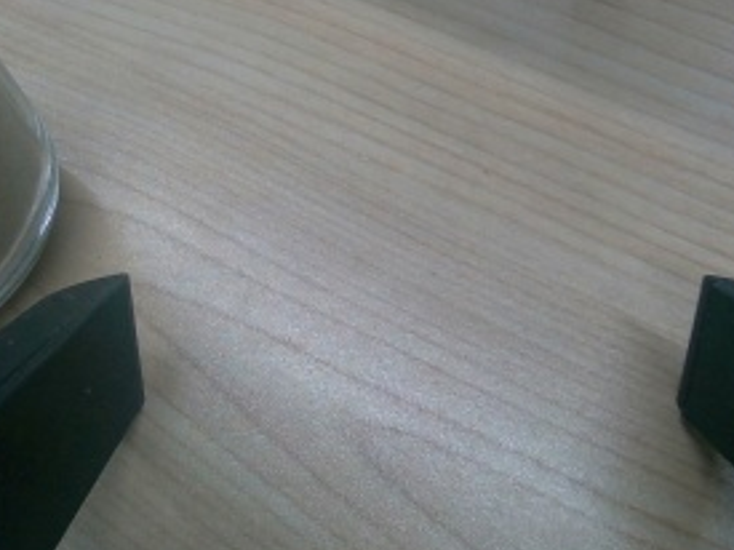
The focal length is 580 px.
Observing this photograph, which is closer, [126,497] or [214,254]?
[126,497]

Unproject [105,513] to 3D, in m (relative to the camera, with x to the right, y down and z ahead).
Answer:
(-0.040, 0.037, 0.089)

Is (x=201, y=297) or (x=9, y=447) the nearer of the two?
(x=9, y=447)

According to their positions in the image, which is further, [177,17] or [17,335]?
[177,17]

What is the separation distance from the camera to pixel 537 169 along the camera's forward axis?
140 mm

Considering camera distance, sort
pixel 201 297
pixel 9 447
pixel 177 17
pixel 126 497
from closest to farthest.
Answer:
pixel 9 447 → pixel 126 497 → pixel 201 297 → pixel 177 17

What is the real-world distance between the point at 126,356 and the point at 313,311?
0.046 meters

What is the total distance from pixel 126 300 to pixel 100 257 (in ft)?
0.170

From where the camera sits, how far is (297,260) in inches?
5.10

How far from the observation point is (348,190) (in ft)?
0.450

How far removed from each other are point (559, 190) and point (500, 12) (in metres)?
0.061

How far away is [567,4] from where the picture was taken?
16.5cm

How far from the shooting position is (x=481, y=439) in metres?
0.113

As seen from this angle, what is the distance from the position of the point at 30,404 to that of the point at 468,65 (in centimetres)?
13.2

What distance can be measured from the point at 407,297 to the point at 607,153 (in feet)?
0.208

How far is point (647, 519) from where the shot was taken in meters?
0.108

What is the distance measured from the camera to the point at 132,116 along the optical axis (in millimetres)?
146

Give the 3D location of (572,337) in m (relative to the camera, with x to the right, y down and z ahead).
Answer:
(0.043, 0.013, 0.122)

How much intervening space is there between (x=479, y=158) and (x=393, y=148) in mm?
21

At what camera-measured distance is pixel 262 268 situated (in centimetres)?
12.9

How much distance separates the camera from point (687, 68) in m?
0.155

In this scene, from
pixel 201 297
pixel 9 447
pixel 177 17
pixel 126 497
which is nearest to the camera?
pixel 9 447

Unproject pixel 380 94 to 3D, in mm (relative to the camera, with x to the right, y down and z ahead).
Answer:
(3, -47, 150)
